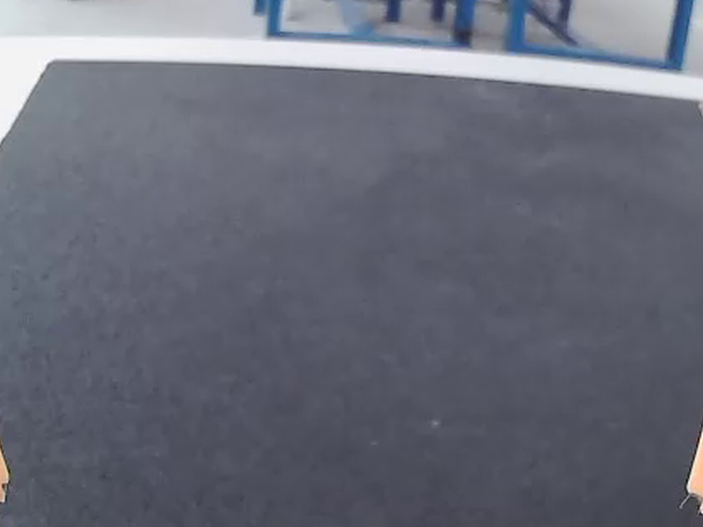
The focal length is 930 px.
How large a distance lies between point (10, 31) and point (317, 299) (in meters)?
3.931

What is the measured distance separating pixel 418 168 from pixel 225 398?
1.134ft

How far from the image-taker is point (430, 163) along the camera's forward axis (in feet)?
2.473

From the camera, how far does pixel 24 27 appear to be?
402.7cm

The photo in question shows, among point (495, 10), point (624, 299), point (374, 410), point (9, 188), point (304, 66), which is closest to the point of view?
point (374, 410)

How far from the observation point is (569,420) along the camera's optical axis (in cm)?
45.8

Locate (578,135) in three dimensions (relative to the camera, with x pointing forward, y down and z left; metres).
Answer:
(0.867, -0.124, -0.218)

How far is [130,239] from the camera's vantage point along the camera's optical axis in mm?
586

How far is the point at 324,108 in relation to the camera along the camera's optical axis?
33.73 inches

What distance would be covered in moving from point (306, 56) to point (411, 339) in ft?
1.874

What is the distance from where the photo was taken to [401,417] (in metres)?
0.450

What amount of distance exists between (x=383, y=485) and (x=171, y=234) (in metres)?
0.263

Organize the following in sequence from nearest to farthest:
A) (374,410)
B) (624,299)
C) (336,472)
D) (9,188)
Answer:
1. (336,472)
2. (374,410)
3. (624,299)
4. (9,188)

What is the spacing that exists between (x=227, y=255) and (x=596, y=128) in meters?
0.469

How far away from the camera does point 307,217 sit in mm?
640

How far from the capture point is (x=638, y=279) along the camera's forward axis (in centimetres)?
60.7

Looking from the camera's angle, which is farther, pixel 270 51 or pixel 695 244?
pixel 270 51

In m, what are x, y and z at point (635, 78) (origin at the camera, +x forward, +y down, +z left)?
(1.100, -0.233, -0.356)

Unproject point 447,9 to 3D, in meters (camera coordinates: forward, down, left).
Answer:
(4.656, -1.322, -0.497)

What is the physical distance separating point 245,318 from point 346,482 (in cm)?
14.4

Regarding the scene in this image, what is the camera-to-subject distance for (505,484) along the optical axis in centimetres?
41.0

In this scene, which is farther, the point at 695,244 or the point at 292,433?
the point at 695,244

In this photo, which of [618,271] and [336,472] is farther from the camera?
[618,271]
